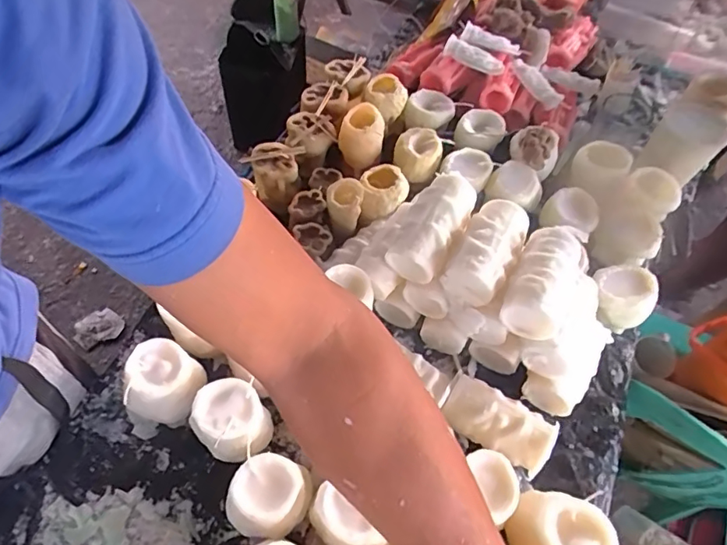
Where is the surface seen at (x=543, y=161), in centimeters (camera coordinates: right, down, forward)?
(25.3, -15.7, 74.6)

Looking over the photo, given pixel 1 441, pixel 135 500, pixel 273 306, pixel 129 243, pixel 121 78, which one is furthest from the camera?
pixel 135 500

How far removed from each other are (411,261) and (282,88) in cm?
100.4

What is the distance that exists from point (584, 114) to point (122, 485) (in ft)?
3.01

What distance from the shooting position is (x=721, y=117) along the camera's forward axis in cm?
82.9

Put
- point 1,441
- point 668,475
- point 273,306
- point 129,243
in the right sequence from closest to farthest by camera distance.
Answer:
point 129,243, point 273,306, point 1,441, point 668,475

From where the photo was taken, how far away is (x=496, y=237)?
55.9cm

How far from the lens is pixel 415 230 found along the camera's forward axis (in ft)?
1.83

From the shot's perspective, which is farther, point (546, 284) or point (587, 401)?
point (587, 401)

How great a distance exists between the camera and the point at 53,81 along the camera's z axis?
0.17 metres

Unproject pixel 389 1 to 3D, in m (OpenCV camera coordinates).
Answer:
(0.080, -0.844, 1.615)

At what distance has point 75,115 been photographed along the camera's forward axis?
0.19m

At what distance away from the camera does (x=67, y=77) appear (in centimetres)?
18.0

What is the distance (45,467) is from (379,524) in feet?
1.36

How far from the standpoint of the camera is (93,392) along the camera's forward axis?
58.8cm

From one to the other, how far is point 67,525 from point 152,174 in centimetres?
47.4

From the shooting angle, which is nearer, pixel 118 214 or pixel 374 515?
pixel 118 214

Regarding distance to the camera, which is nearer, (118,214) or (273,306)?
(118,214)

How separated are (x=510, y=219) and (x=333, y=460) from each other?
0.35 m

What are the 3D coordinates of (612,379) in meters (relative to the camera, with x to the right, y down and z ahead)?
(0.305, 0.132, 0.653)

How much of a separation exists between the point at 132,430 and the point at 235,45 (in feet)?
3.79

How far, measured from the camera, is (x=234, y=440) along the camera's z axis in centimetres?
48.5

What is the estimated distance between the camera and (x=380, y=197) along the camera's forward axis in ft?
2.23
